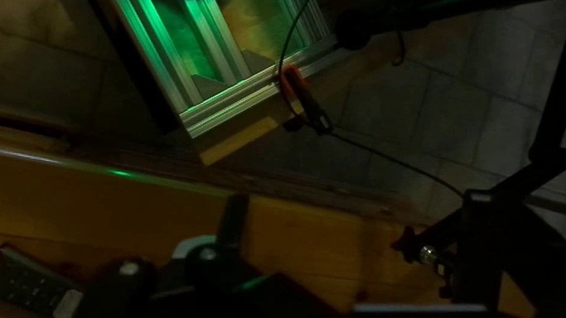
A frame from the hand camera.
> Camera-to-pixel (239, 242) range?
13.1 cm.
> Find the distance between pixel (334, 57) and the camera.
It's roughly 62.5 cm from the lens.
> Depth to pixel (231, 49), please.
Roughly 60.0 cm from the viewpoint.
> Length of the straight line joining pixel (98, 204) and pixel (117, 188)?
That's roughly 2.6 cm.
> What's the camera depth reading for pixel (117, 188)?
I'd say 49.5 cm.
